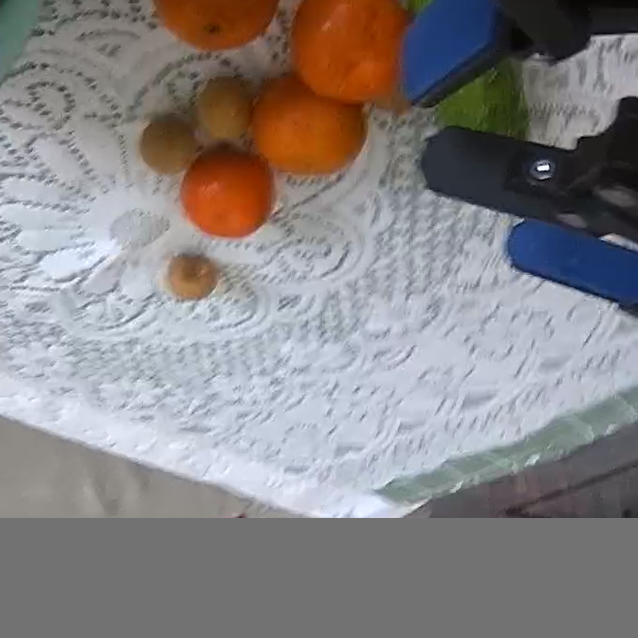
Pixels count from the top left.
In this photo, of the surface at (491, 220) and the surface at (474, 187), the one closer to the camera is the surface at (474, 187).
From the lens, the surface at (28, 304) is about 41.5 cm away.
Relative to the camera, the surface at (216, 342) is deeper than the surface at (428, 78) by 34.4 cm.
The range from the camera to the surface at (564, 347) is 51.3 cm.
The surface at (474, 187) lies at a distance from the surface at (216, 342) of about 32.1 cm.
